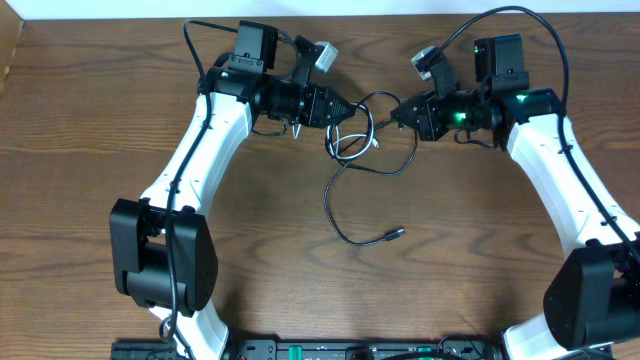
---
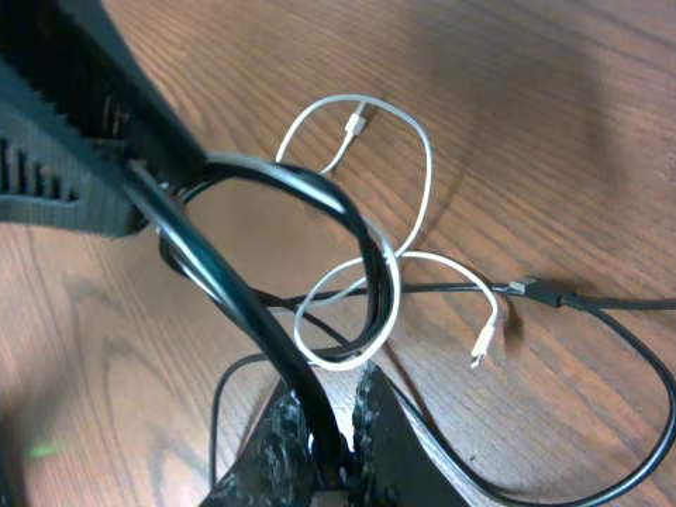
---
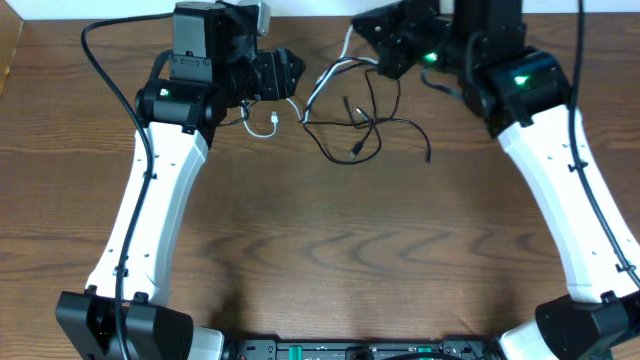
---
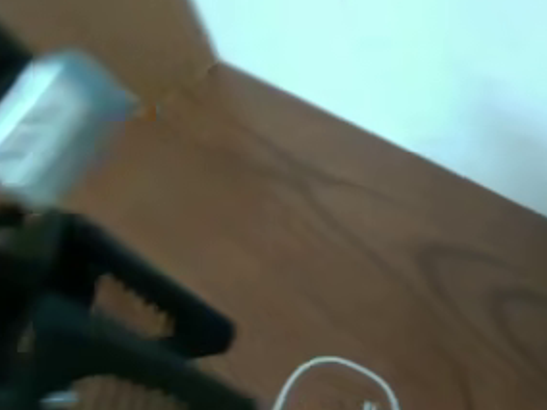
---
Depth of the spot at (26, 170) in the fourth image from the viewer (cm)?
17.5
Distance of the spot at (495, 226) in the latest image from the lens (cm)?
59.8
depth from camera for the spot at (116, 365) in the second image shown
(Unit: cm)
41.1
